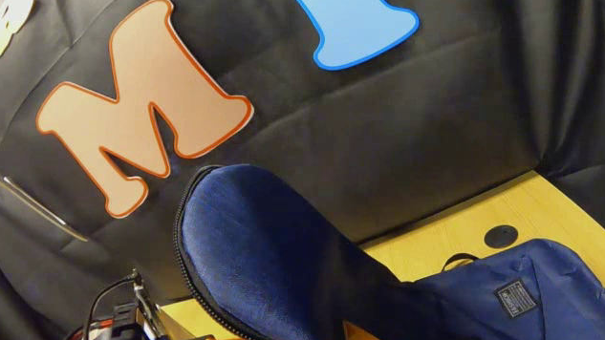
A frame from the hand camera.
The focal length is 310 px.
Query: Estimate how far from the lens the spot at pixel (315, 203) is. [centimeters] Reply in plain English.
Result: The spot at pixel (315, 203) sits about 46.4 centimeters away.
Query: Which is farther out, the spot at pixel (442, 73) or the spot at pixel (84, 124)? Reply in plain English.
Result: The more distant is the spot at pixel (84, 124).
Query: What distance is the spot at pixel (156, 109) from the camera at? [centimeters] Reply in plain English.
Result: 40.5 centimeters or so.
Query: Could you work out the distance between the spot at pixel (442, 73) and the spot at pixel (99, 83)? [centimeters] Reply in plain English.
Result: It's about 50.6 centimeters.
